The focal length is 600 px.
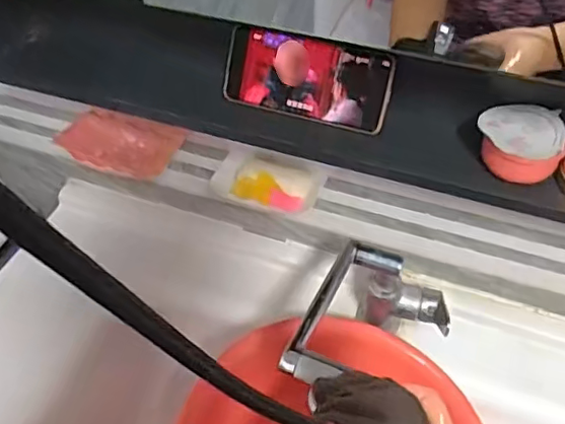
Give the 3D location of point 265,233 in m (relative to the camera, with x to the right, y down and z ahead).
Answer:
(-0.024, 0.031, 0.847)

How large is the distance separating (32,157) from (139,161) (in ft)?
0.932

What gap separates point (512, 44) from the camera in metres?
0.679

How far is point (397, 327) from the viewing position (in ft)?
2.523

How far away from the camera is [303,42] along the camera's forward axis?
595 millimetres

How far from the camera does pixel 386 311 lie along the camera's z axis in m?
0.718

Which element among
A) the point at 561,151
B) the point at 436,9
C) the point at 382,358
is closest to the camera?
the point at 561,151

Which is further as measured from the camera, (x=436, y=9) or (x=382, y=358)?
(x=436, y=9)

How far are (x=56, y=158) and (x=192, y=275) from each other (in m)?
0.330

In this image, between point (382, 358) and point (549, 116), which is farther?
point (382, 358)

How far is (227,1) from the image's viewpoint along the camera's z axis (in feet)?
5.904

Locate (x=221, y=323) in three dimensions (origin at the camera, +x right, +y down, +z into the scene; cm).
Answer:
(-7.9, 14.5, 78.4)

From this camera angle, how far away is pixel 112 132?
0.795 meters

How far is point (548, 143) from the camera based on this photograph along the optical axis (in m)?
0.511

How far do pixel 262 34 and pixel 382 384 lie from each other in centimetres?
37.3

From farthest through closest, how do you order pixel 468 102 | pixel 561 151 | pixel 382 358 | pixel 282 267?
1. pixel 282 267
2. pixel 382 358
3. pixel 468 102
4. pixel 561 151

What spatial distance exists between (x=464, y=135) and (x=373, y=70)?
0.374ft

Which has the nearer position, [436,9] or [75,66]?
[75,66]

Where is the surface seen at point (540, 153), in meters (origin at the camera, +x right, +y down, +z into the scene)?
(0.221, -0.050, 0.501)

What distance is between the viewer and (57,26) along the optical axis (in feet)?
2.425

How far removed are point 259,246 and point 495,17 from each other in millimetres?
511

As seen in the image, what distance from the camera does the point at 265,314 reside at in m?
0.793

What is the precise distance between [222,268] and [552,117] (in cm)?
47.0
